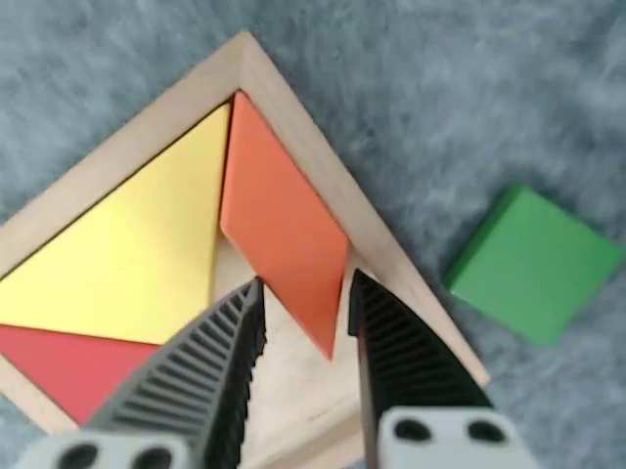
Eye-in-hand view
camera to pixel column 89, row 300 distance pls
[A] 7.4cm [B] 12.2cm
[B] 12.2cm
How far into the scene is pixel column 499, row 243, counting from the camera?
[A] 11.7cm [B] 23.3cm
[A] 11.7cm
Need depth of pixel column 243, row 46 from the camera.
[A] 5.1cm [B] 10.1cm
[B] 10.1cm
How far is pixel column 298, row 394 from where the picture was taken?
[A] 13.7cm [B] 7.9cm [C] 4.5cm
[A] 13.7cm
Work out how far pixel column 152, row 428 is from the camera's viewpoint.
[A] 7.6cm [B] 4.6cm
[A] 7.6cm
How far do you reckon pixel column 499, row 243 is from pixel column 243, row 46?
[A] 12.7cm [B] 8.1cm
[B] 8.1cm
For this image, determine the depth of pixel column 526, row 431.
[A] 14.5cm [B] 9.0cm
[A] 14.5cm
